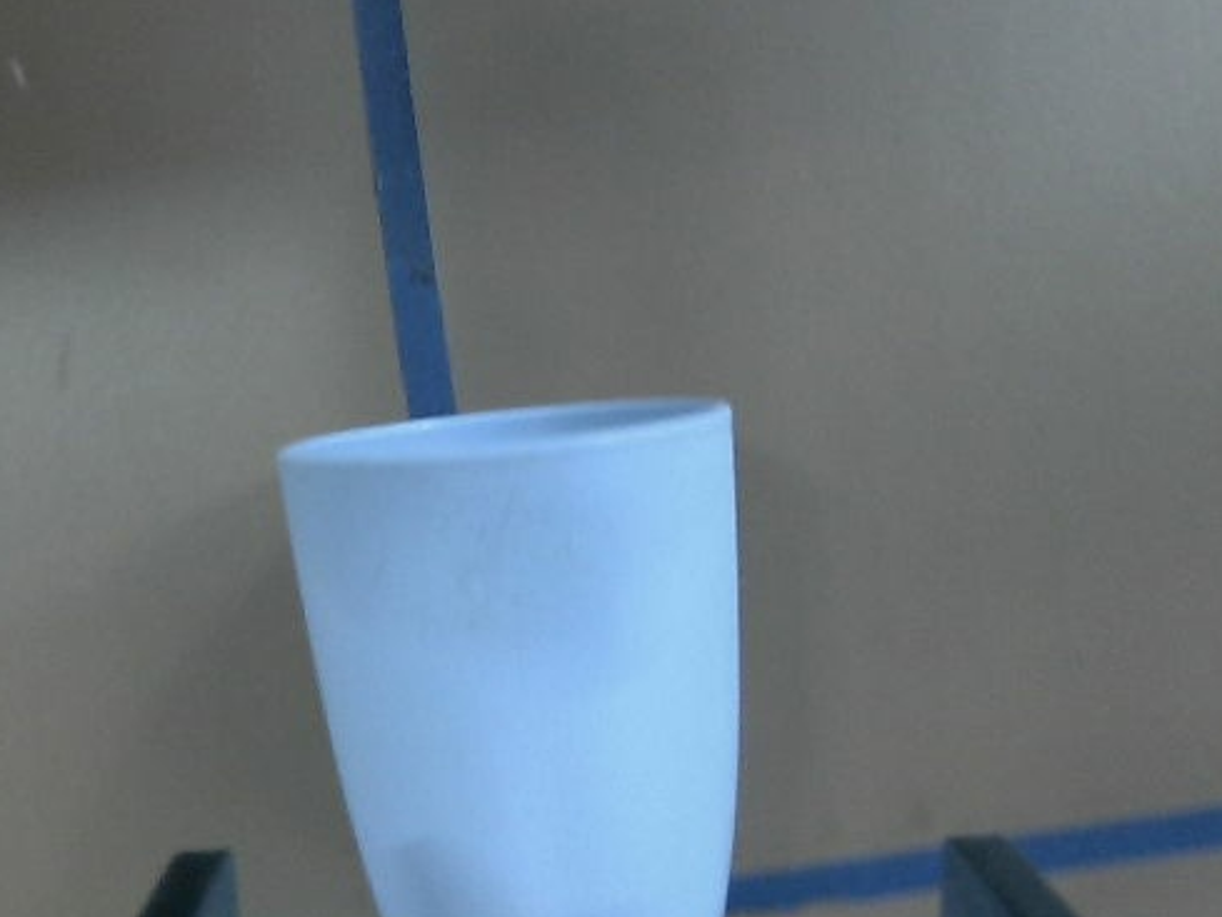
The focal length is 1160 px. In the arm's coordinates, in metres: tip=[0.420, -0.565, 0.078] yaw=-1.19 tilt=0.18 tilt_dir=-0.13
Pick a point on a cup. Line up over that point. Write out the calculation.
Cup: at (521, 573)
Going straight down, the gripper lands at: (569, 848)
Error right in the picture ≈ -0.007 m
Error up in the picture ≈ 0.042 m
Picture right, in the arm's axes = (cos(yaw), sin(yaw)) = (cos(-1.19), sin(-1.19)) = (0.372, -0.928)
Picture up, in the arm's axes = (-sin(yaw), cos(yaw)) = (0.928, 0.372)
Move = error right × picture right + error up × picture up = -0.007 × (0.372, -0.928) + 0.042 × (0.928, 0.372) = (0.036, 0.022) m
New position = tip + move = (0.420, -0.565) + (0.036, 0.022) = (0.456, -0.543) m
Distance to move = √(0.036² + 0.022²) = 0.042 m
Already lined up (within 0.02 m)? 0.042 ≥ 0.02, so no
